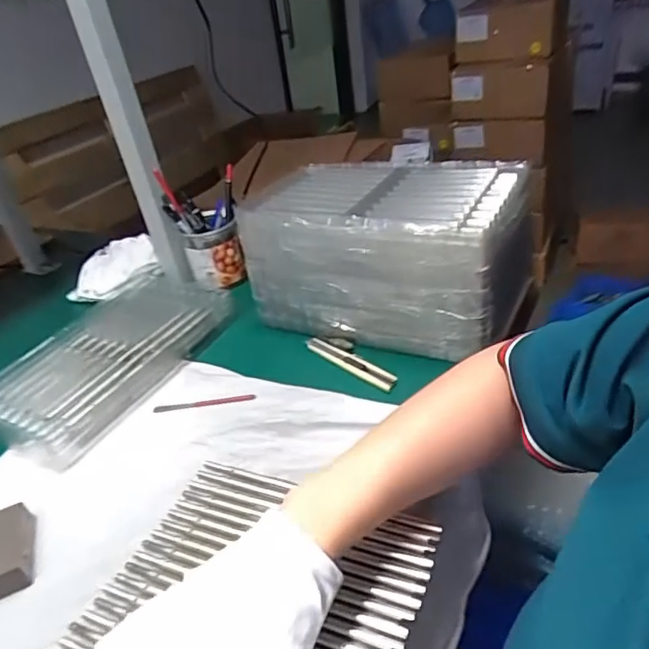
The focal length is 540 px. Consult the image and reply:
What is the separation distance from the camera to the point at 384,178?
60.5 centimetres

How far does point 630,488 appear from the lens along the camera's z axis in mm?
253

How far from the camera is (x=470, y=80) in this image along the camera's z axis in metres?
1.613

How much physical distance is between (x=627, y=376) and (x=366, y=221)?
11.34 inches

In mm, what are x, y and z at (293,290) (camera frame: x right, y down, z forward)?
(-34, -38, 600)

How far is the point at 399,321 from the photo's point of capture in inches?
21.68

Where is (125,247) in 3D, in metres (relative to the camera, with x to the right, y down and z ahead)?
(-0.293, -0.114, 0.797)

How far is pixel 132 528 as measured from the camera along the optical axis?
0.439 meters

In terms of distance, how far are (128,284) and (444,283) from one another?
1.504 ft

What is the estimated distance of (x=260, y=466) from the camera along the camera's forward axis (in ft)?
1.561

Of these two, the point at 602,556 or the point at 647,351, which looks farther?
the point at 647,351

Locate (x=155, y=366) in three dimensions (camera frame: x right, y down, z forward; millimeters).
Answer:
(-185, 46, 589)

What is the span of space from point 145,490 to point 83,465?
0.277ft

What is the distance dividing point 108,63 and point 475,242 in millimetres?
423

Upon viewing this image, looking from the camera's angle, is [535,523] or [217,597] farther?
[535,523]

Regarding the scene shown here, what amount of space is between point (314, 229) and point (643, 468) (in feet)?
1.214

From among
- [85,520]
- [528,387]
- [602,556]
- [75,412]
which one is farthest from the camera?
[75,412]

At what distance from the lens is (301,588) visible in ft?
1.024

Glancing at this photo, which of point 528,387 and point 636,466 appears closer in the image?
point 636,466

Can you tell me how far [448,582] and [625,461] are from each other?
0.253m

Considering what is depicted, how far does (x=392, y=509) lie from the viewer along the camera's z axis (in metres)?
0.356

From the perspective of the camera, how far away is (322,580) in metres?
0.318

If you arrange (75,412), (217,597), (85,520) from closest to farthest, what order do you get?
(217,597), (85,520), (75,412)
